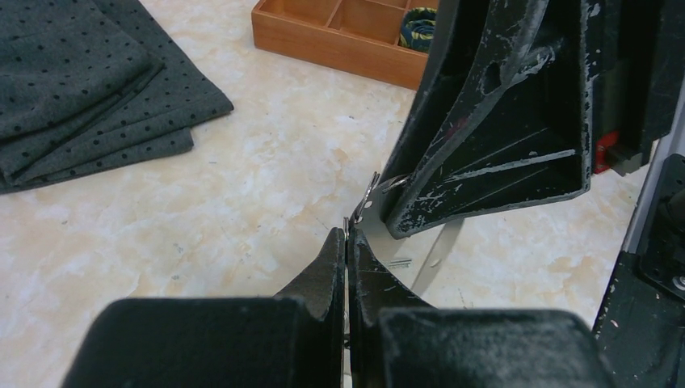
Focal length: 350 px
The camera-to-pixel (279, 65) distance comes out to 42.9 centimeters.
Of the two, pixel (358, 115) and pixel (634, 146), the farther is pixel (358, 115).
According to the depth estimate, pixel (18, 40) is 32.4 centimeters from the camera.
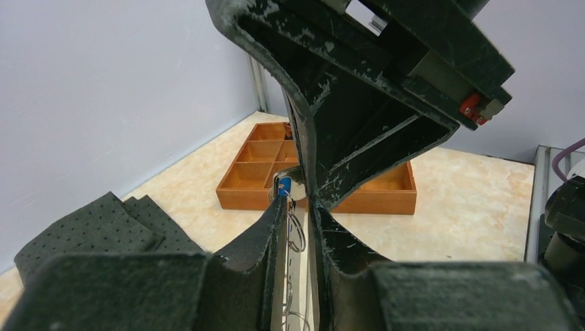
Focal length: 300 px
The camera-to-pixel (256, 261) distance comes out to 7.1 centimeters.
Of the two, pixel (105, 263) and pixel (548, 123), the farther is pixel (548, 123).
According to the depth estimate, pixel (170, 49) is 68.3 centimeters from the camera.
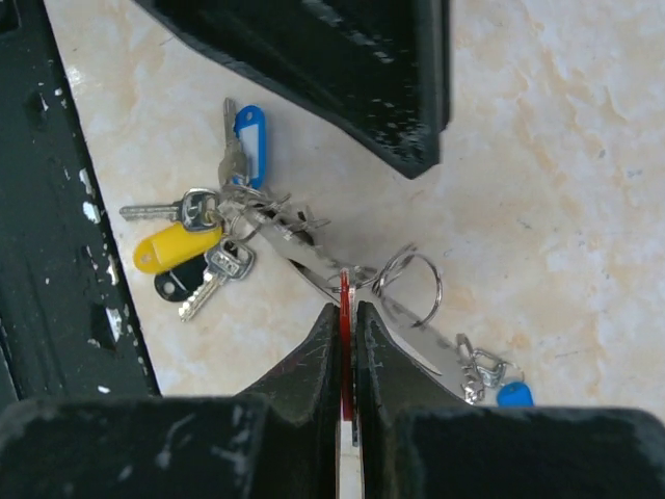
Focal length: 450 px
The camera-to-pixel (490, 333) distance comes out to 26.7 centimeters.
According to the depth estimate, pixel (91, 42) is 24.6 centimeters from the camera.
